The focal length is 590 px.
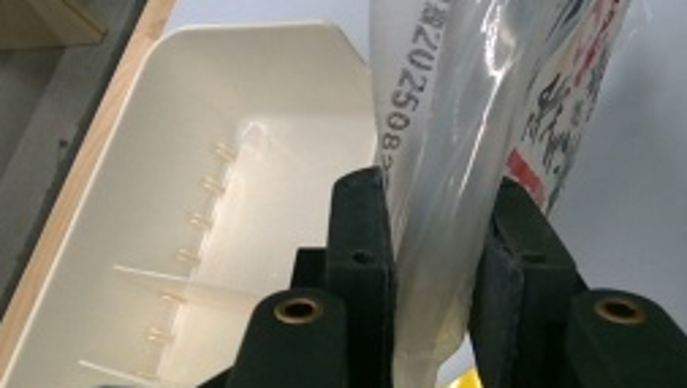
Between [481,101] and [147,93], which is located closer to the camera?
[481,101]

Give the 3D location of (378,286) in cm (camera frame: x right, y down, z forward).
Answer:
(0.5, 1.2, 7.6)

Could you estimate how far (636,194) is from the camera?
292 mm

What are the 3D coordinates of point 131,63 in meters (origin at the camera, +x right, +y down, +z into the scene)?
(-0.191, -0.118, 0.537)

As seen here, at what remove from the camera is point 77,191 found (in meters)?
0.493

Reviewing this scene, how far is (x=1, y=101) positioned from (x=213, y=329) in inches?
65.66

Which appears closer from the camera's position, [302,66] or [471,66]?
[471,66]

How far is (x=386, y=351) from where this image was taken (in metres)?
0.078

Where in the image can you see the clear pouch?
[492,63]

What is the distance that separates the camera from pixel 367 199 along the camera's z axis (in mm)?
95

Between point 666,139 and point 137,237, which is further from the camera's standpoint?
point 137,237

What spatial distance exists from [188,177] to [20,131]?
1474mm

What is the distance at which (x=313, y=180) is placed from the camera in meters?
0.375

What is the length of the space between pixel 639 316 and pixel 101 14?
1.849 m

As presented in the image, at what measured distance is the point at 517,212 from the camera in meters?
0.090

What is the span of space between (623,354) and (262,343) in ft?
0.127

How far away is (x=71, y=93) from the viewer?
5.248 feet

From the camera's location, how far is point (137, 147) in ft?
1.118
